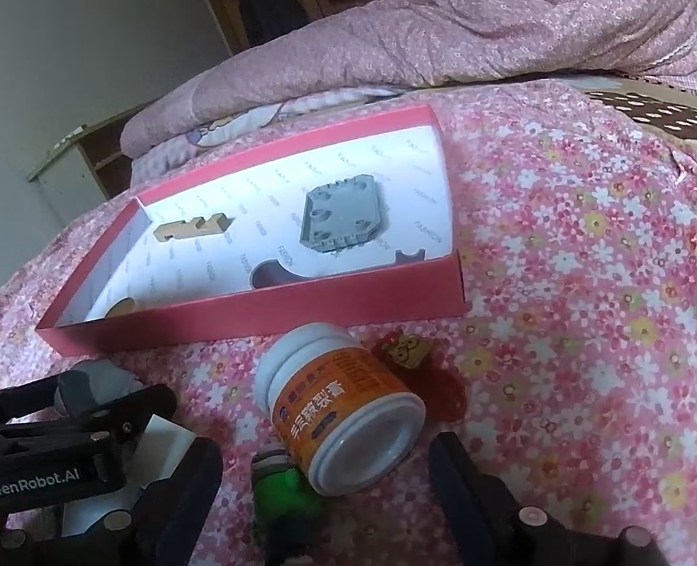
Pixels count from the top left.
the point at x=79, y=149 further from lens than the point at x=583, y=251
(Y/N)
Y.
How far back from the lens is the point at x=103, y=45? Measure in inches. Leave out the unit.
66.1
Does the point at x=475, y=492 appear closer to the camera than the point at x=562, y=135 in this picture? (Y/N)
Y.
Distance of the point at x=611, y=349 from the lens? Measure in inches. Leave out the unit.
4.7
